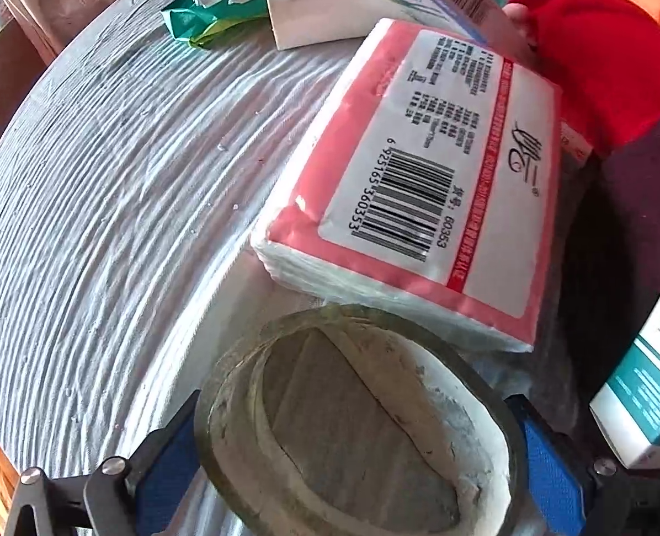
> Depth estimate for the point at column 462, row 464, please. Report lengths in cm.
It's 9.5 centimeters away.
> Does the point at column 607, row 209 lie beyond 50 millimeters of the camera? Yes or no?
yes
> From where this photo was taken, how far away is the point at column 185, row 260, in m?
I'd say 0.140 meters.
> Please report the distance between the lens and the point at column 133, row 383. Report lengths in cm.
Somewhere near 12.5 centimeters.
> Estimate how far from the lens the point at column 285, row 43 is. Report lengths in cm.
Its depth is about 16.8 centimeters.
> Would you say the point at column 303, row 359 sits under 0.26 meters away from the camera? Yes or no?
yes
